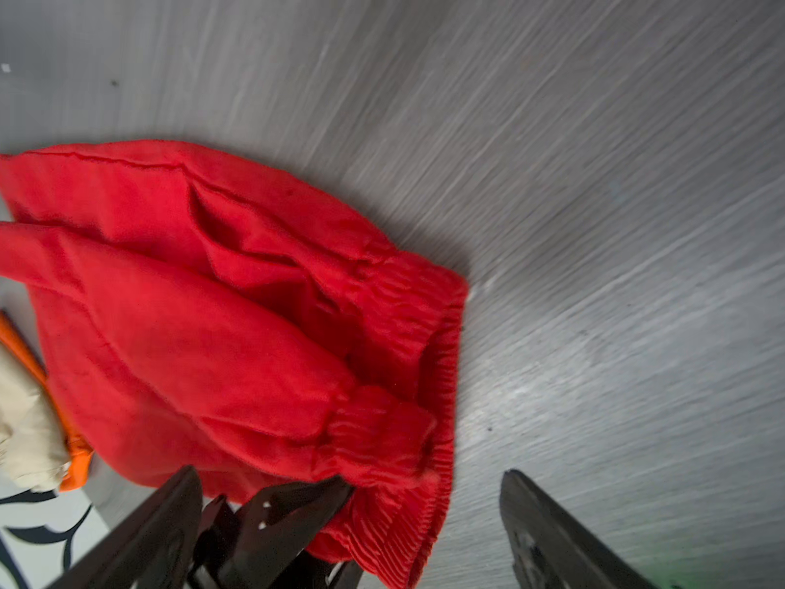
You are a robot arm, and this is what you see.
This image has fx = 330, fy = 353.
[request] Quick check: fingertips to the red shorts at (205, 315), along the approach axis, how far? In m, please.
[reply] 0.107
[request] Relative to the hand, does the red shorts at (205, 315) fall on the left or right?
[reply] left
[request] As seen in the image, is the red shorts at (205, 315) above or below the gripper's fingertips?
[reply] above
